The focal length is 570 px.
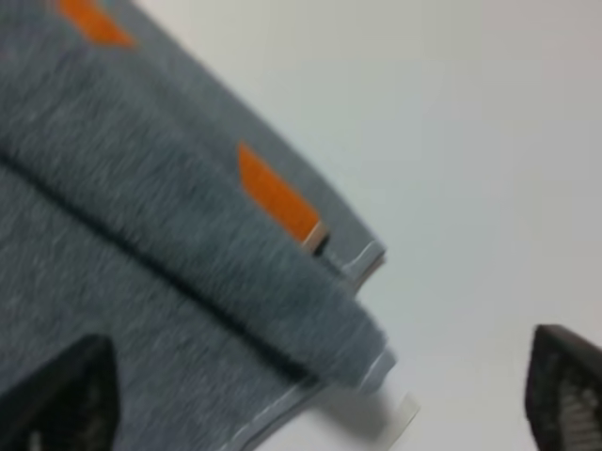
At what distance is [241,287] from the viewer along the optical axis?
7.67 inches

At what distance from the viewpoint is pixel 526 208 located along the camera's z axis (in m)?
0.27

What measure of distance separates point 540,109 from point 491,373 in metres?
0.13

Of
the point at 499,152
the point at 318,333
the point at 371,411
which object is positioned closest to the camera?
the point at 318,333

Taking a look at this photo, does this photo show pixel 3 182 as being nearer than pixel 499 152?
Yes

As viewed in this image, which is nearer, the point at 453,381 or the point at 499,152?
the point at 453,381

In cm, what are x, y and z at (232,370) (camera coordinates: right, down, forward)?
(-2.5, 5.2, 20.6)

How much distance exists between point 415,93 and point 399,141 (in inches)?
1.07

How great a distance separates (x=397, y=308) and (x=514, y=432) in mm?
71

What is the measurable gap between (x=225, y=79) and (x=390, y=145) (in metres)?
0.08

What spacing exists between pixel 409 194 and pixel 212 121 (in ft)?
0.30

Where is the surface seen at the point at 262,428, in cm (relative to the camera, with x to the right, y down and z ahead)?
(-1.4, 7.2, 20.3)

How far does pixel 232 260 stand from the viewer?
0.634 feet

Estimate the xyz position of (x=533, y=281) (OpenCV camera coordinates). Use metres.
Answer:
(0.104, 0.025, 0.261)

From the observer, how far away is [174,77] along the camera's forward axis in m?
0.23

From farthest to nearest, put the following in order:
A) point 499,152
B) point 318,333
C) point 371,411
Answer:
1. point 499,152
2. point 371,411
3. point 318,333

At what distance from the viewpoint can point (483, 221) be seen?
0.862ft

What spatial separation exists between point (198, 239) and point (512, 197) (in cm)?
15.5

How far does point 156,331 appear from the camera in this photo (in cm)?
20.6

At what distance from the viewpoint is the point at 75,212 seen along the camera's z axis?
0.682ft

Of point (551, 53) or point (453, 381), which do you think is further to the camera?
point (551, 53)

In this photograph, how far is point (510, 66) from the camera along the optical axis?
290mm

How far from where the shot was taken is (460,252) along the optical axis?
0.839 feet
